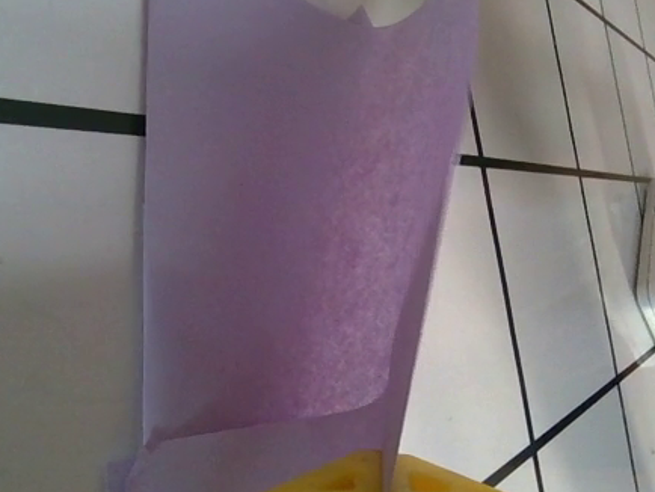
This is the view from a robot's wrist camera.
### how far past the spot at pixel (207, 237) is the spot at pixel (651, 9), depth-wise
14.4 inches

### So how far away from us is the spot at pixel (11, 30) in this picture?
3.8 inches

### Camera distance of the spot at pixel (33, 221)?
3.7 inches

### Verify: the spot at pixel (184, 150) has smaller depth from the camera than the spot at pixel (604, 337). (Y/N)
Y

### Report the depth value at the spot at pixel (307, 124).
5.4 inches

### What distance separates the spot at pixel (604, 337) from the spot at pixel (307, 124)?
7.9 inches

